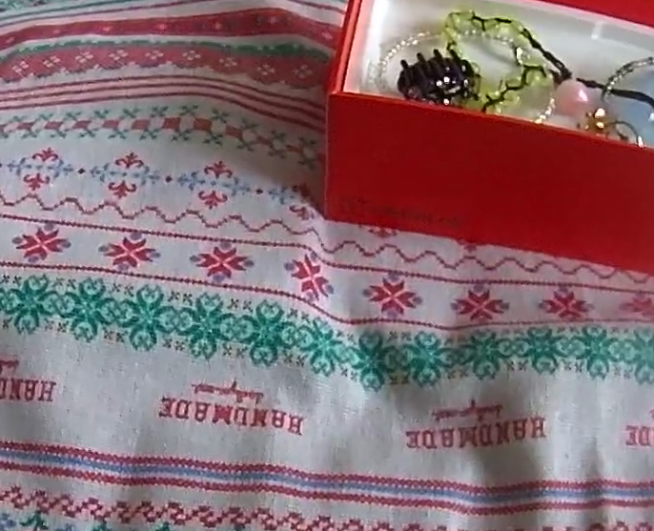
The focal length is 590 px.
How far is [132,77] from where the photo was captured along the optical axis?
0.886ft

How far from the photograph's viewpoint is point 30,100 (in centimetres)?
26.3

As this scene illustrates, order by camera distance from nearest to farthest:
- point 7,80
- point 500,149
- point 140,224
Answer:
point 500,149 → point 140,224 → point 7,80

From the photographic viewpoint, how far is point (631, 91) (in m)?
0.226

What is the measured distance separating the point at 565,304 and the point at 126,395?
14.6 centimetres

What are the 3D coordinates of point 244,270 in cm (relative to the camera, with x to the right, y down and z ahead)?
(-2.6, 0.1, 22.2)

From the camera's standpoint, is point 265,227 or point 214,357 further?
point 265,227

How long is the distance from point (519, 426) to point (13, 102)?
230mm

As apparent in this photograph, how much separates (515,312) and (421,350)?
3.7cm

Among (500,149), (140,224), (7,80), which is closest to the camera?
(500,149)

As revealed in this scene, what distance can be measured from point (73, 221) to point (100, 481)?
3.63 inches

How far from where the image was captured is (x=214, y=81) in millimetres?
271

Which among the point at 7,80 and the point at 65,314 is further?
the point at 7,80

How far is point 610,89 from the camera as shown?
8.90 inches

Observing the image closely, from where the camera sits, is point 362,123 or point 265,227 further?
point 265,227

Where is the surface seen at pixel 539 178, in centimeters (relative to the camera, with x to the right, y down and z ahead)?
(6.6, -2.9, 21.1)

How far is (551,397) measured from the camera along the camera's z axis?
7.68 inches

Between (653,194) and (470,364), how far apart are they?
81 mm

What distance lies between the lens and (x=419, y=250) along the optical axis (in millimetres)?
244

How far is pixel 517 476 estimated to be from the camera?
0.609 ft

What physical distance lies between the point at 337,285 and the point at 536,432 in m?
0.083

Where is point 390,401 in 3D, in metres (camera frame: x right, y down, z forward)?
(0.020, 0.041, 0.208)

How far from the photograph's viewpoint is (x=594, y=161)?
198mm
